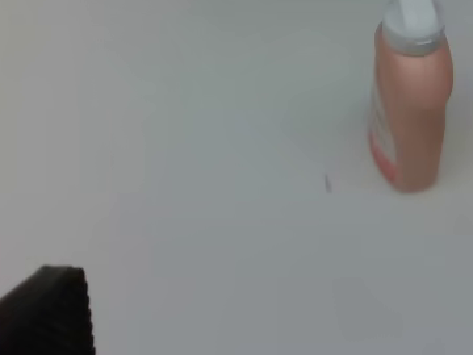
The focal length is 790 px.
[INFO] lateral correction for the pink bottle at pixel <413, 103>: right
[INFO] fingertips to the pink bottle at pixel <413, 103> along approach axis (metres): 0.224
